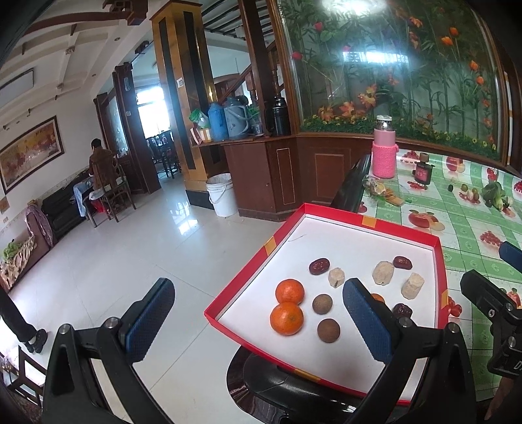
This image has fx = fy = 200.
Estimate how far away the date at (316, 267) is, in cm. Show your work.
True span ≈ 2.9 cm
Edge pixels: (309, 271), (329, 261)
Span in pixels = √((329 − 309)² + (271 − 261)²) = 22 px
Depth = focal length × true span ÷ span in pixels = 200 × 2.9 ÷ 22 = 26.4 cm
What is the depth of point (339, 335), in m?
0.169
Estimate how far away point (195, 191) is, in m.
2.208
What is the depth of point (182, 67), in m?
1.426
